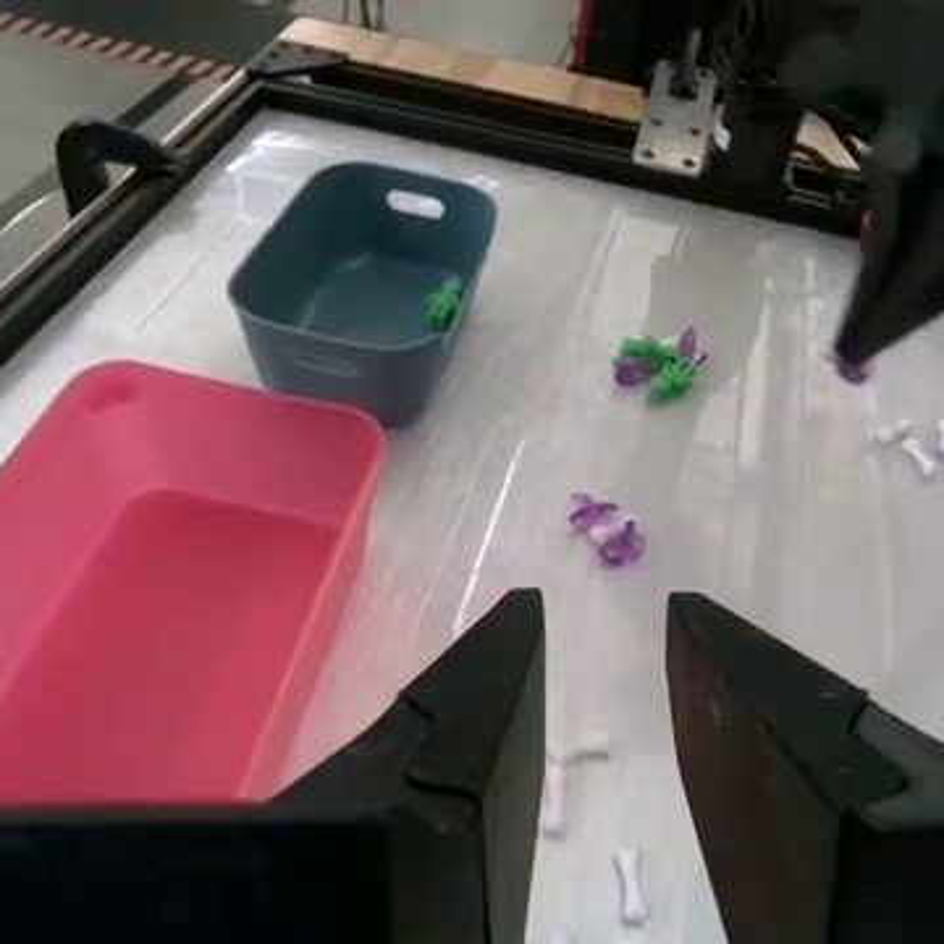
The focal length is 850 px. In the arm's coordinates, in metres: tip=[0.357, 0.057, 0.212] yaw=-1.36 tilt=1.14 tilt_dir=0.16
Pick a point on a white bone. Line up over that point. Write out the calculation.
White bone: pixel (633, 903)
Going straight down, the gripper lands: below the picture
Error right in the picture ≈ 0.050 m
Error up in the picture ≈ 0.037 m
Picture right, in the arm's axes = (cos(yaw), sin(yaw)) = (cos(-1.36), sin(-1.36)) = (0.209, -0.978)
Picture up, in the arm's axes = (-sin(yaw), cos(yaw)) = (0.978, 0.209)
Move = error right × picture right + error up × picture up = 0.050 × (0.209, -0.978) + 0.037 × (0.978, 0.209) = (0.047, -0.041) m
New position = tip + move = (0.357, 0.057) + (0.047, -0.041) = (0.404, 0.016) m
Length of the move = √(0.047² + (-0.041)²) = 0.062 m
Already lined up (within 0.02 m)? 0.062 ≥ 0.02, so no
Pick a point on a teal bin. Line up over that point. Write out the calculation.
Teal bin: pixel (381, 232)
Going straight down, the gripper lands: below the picture
Error right in the picture ≈ -0.080 m
Error up in the picture ≈ 0.389 m
Picture right, in the arm's axes = (cos(yaw), sin(yaw)) = (cos(-1.36), sin(-1.36)) = (0.209, -0.978)
Picture up, in the arm's axes = (-sin(yaw), cos(yaw)) = (0.978, 0.209)
Move = error right × picture right + error up × picture up = -0.080 × (0.209, -0.978) + 0.389 × (0.978, 0.209) = (0.364, 0.160) m
New position = tip + move = (0.357, 0.057) + (0.364, 0.160) = (0.721, 0.217) m
Length of the move = √(0.364² + 0.160²) = 0.398 m
Already lined up (within 0.02 m)? 0.398 ≥ 0.02, so no
